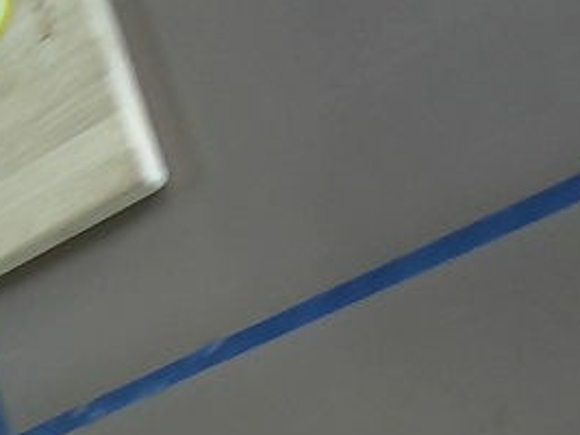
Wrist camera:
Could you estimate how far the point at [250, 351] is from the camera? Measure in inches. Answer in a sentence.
In this image, the depth of the point at [250, 351] is roughly 17.2 in.

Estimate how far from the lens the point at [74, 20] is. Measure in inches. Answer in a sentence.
The range from the camera to the point at [74, 20] is 19.0 in.

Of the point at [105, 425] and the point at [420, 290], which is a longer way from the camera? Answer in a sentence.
Comparing the point at [420, 290] and the point at [105, 425], the more distant object is the point at [105, 425].

